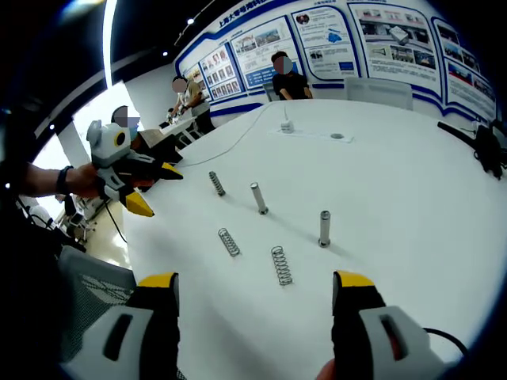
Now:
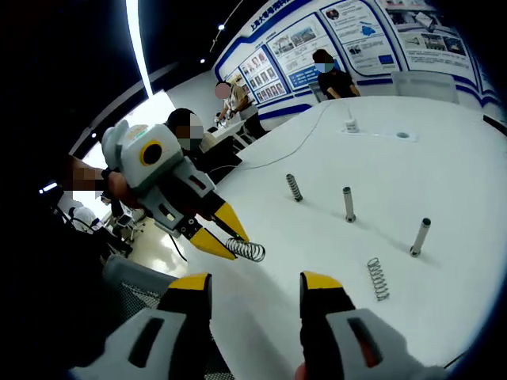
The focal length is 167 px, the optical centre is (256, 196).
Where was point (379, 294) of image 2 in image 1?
[283, 280]
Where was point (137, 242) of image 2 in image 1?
[90, 242]
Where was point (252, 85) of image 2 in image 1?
[208, 81]
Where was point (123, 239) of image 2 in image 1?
[77, 239]
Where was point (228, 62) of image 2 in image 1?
[189, 57]
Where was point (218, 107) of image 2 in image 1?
[172, 101]
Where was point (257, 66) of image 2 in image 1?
[217, 63]
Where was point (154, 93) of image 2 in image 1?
[113, 83]
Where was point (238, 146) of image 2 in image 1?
[186, 141]
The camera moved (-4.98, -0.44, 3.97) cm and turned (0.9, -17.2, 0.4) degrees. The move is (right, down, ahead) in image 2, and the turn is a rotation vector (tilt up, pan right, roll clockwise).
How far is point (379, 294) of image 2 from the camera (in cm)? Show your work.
Same point in image 1: (283, 280)
Lens distortion: too large to triangulate
Depth by eye ≈ 12.2 cm
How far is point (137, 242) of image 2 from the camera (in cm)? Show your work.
Same point in image 1: (90, 242)
Lens distortion: too large to triangulate
Depth by eye ≈ 275.8 cm
